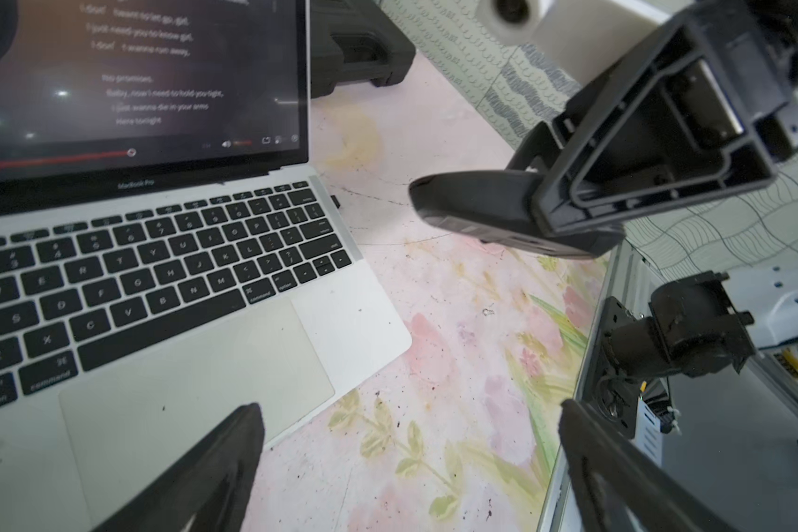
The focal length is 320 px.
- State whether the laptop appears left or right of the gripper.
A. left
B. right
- A.
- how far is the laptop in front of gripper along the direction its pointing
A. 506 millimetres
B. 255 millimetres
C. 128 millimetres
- C.
